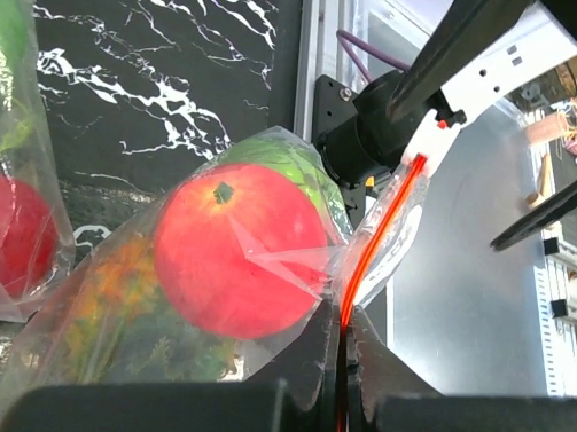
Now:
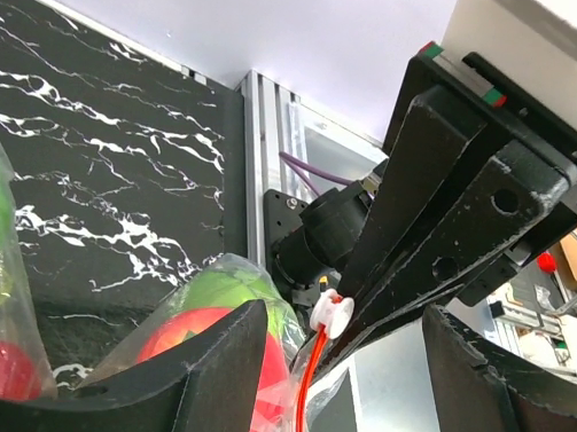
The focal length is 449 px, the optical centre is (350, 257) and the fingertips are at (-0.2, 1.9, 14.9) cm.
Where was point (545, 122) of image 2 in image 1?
out of view
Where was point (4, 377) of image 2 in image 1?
[10, 210]
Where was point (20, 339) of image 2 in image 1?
[37, 185]
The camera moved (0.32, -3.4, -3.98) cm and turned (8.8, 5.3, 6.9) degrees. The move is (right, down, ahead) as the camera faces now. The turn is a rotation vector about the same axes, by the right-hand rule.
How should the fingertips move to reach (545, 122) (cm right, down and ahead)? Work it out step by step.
Same point in image 1: out of view, so can't triangulate
Estimated depth: about 13.1 cm
Right of the camera = (x - centre x) * depth / focal length = (545 - 350) * 13.1 / 449 = 5.7 cm
Down from the camera = (y - centre y) * depth / focal length = (122 - 257) * 13.1 / 449 = -3.9 cm
From the fingertips = (right, down, depth) - fingertips = (5.7, -3.9, 13.1) - (-0.2, 1.9, 14.9) = (5.9, -5.8, -1.8) cm
Would the fingertips close on that exact spot? no
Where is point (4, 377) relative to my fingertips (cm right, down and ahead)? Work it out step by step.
Same point in image 1: (10, 210)
Lens distortion: small
Without the rotation = (10, 210) rotated by (-8.8, -5.3, -6.9) degrees = (-61, 325)
Disparity in x = -61 - 4 = -65 px
Pixels from centre = -61 - 350 = -411 px
Depth = (focal length * move right - pixels from centre * move ahead) / disparity = (449 * 0.32 - (-411) * (-3.98)) / (-65) = (143.68 - 1635.78) / (-65) = -1492.1 / (-65) = 23.0 cm
Right of the camera: about -18.0 cm
Down from the camera: about 6.3 cm
From the fingertips = (right, down, depth) - fingertips = (-18.0, 6.3, 23.0) - (-0.2, 1.9, 14.9) = (-17.8, 4.4, 8.1) cm
Would the fingertips close on that exact spot? no
